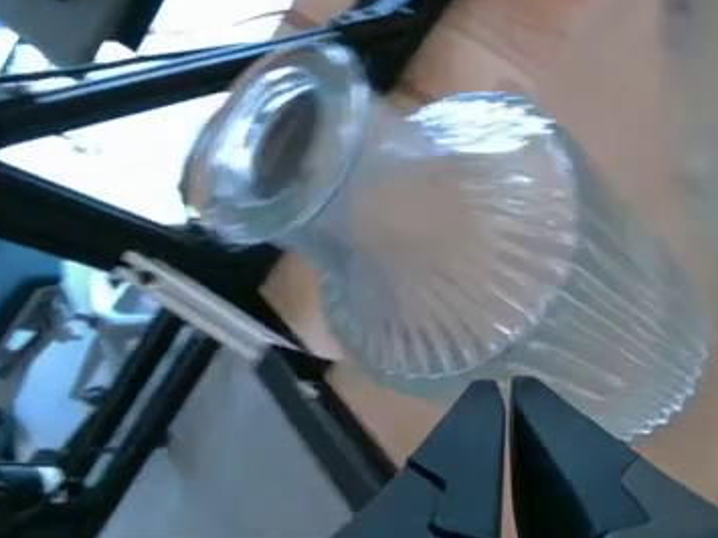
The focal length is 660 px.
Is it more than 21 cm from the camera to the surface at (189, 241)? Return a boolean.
true
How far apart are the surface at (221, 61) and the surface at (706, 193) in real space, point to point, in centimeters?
My estimate is 31.8 cm.
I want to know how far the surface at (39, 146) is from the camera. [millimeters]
Somewhere near 389 mm.
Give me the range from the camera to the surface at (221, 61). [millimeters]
That's 416 mm.
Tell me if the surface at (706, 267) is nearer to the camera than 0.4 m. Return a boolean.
true
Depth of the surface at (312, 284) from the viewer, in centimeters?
48.8 cm.
